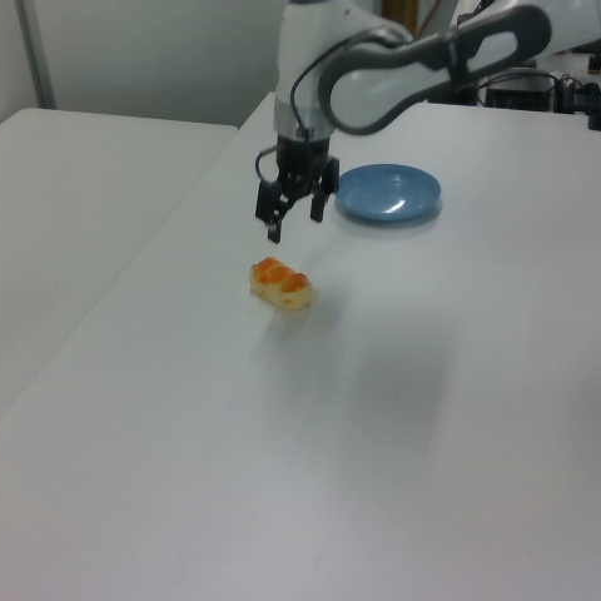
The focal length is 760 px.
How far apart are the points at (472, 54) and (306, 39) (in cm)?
21.3
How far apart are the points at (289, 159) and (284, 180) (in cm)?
3.4
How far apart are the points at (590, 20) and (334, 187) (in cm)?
43.1
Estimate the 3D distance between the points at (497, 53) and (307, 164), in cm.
30.5
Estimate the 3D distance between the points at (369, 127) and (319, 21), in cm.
15.1
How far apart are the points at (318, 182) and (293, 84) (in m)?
0.171
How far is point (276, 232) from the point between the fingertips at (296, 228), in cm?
5.4
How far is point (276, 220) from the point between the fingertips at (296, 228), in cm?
6.9
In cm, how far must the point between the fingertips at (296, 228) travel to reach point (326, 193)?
7.0
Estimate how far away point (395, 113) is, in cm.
89.7
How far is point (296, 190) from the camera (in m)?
1.101
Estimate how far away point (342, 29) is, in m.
0.955
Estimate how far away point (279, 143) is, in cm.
107.1
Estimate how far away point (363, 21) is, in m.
0.949
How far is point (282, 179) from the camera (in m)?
1.094
